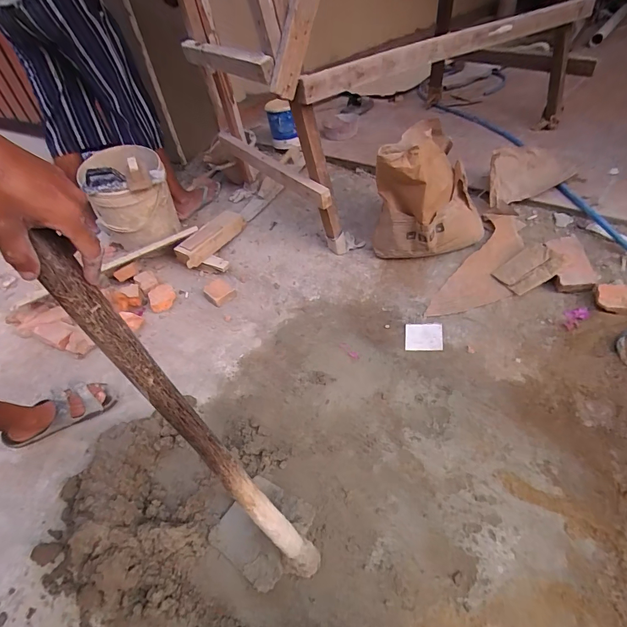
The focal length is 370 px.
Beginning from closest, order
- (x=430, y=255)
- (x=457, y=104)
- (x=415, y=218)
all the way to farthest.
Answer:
(x=415, y=218) → (x=430, y=255) → (x=457, y=104)

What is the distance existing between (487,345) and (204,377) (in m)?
0.816

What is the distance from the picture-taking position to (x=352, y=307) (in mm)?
1215

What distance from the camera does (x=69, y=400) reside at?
96.8 centimetres

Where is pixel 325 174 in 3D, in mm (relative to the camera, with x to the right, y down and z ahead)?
(38, -427, 1132)

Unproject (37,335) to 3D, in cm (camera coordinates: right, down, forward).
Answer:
(-92.8, 7.5, 123.7)

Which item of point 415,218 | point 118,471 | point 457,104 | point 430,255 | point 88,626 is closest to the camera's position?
point 88,626

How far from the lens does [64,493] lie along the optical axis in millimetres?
826

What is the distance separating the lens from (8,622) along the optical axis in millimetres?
702

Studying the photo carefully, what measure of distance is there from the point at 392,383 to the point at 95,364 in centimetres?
92.4

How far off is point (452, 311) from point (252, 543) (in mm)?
795

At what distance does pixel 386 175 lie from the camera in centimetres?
100.5

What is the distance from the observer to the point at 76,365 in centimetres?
118.2

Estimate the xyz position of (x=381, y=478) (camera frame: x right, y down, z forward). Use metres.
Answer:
(0.154, 0.375, 0.834)

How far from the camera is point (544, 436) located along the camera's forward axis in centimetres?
85.3

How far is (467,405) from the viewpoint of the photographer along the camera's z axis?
94.2cm

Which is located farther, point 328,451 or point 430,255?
point 430,255

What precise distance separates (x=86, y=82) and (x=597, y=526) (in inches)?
77.48

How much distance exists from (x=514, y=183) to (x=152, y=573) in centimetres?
141.2

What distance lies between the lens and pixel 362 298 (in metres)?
1.212

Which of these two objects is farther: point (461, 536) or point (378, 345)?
point (378, 345)

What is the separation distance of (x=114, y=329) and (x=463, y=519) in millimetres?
753

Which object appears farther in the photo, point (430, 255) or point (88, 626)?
point (430, 255)
